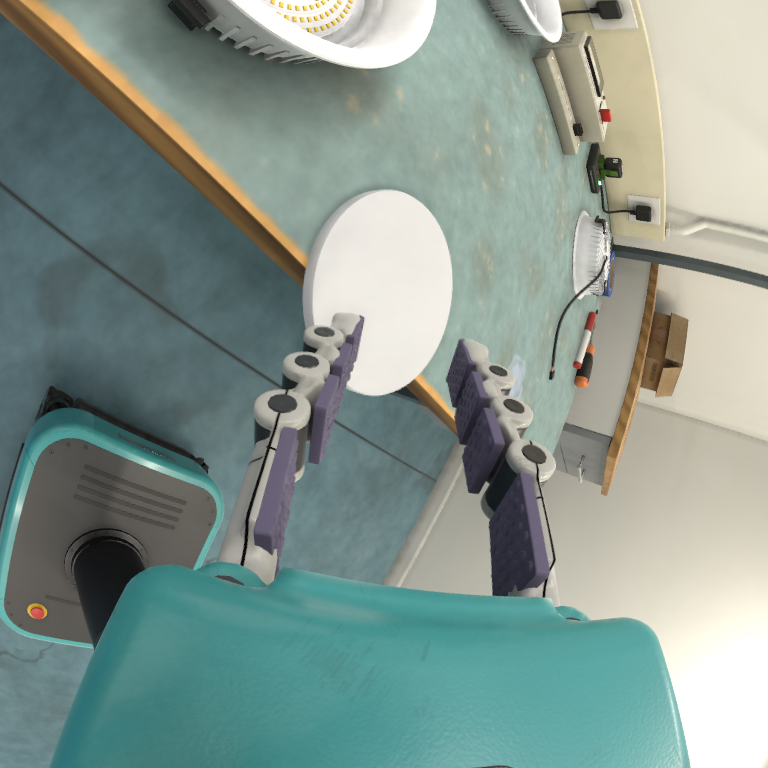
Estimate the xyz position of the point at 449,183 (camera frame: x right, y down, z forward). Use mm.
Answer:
(50, -153, 251)

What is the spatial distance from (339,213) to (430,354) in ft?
0.416

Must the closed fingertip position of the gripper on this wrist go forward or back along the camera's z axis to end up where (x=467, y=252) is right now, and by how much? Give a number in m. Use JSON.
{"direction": "forward", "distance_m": 0.141}

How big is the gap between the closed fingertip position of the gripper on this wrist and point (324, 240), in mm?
83

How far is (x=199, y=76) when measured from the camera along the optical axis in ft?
0.353

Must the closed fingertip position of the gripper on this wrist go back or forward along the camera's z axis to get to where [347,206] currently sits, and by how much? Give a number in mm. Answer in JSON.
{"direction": "forward", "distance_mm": 34}

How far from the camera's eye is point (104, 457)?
0.534 metres

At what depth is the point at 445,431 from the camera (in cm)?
192.5

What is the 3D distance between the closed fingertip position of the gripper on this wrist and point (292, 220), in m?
0.095

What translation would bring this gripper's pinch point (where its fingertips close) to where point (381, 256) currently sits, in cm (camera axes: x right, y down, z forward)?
(-1.0, -6.9, 5.9)

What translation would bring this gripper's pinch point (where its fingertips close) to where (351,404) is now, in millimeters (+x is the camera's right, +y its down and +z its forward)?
(-127, 81, 1195)

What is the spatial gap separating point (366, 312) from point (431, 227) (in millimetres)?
82

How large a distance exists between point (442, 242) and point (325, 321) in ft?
0.378

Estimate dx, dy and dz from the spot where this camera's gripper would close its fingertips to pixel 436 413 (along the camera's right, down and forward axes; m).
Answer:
(0.041, 0.034, 0.202)

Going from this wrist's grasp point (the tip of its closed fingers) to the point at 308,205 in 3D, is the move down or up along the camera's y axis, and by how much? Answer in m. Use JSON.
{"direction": "up", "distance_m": 0.085}

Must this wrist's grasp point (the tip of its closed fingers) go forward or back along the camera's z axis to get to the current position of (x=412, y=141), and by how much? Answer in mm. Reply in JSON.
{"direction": "forward", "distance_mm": 62}

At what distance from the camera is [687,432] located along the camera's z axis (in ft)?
4.570

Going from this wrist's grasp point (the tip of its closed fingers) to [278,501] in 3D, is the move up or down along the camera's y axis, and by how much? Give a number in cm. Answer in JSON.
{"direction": "down", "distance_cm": 2.9}

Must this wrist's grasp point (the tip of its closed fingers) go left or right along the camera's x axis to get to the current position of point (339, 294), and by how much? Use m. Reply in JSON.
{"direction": "left", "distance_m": 0.033}

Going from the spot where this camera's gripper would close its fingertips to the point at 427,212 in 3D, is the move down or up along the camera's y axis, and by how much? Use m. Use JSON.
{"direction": "up", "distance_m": 0.109}
